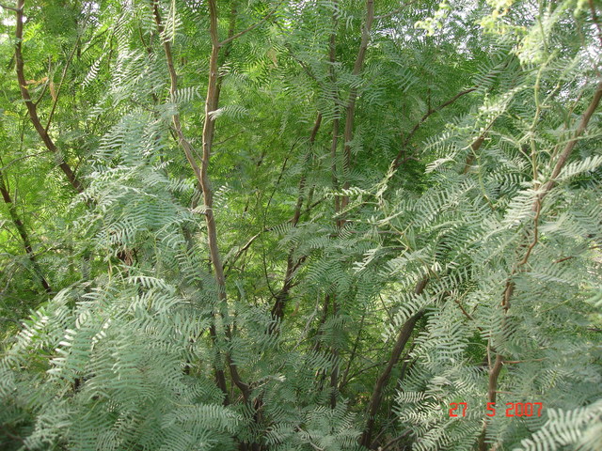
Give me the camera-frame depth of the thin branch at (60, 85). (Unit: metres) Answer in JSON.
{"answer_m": 2.47}

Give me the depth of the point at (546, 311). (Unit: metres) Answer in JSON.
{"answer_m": 1.66}

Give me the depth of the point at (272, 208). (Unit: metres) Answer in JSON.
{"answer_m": 2.82}

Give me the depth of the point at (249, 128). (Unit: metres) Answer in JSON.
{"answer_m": 2.59}

